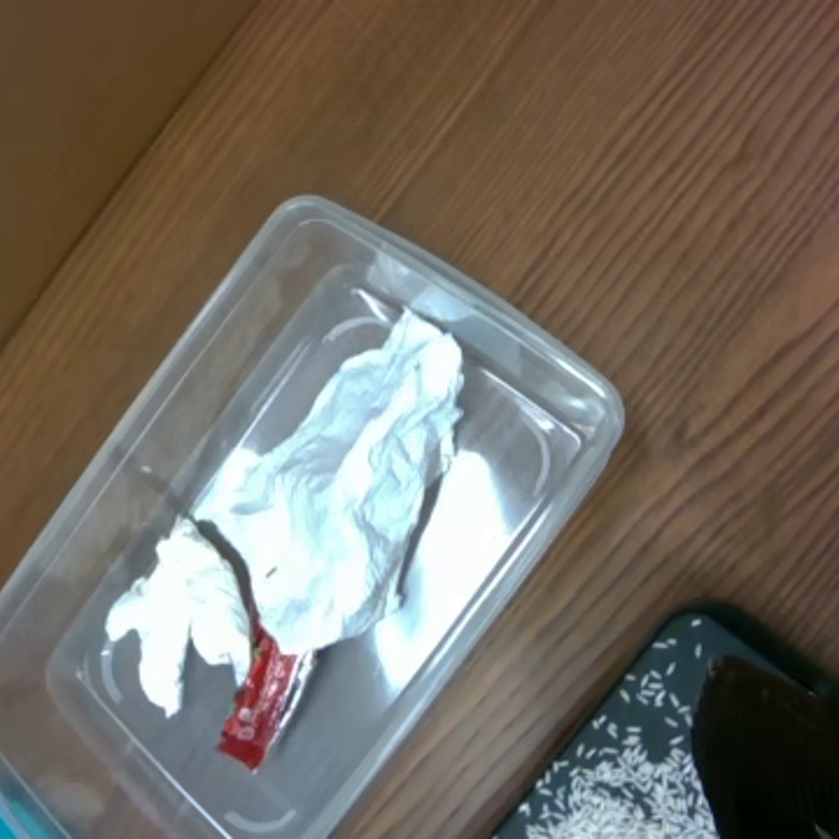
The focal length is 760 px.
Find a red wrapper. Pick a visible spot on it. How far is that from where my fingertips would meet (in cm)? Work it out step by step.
Where the fingertips would meet: at (327, 694), depth ≈ 9.5 cm
Red wrapper: at (266, 702), depth ≈ 38.7 cm
Forward = object depth − fingertip depth = 38.7 − 9.5 = 29.2 cm
Right of the fingertips ≈ -3.2 cm
Down from the fingertips ≈ 11.2 cm
Total distance = √(forward² + right² + down²) = √(29.2² + (-3.2)² + 11.2²) = 31.4 cm
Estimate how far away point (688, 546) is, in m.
0.372
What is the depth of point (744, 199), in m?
0.390
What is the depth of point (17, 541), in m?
0.494
